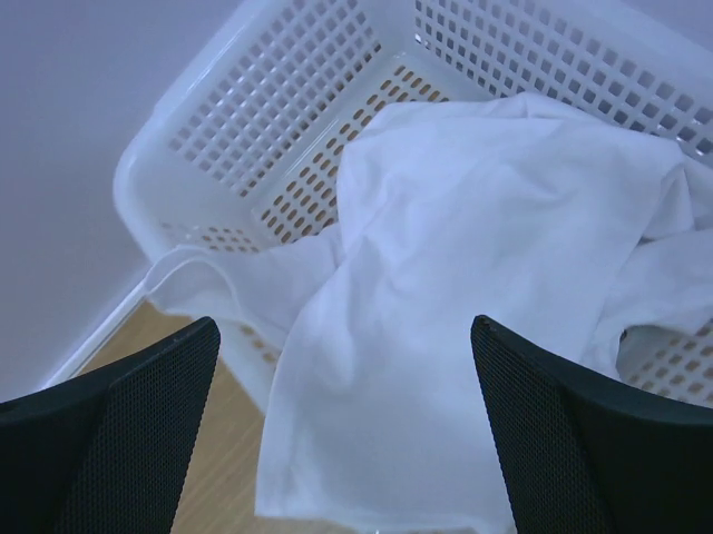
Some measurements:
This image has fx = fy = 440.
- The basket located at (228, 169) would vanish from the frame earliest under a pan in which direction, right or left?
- Right
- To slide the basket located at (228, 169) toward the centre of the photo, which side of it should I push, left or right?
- Left
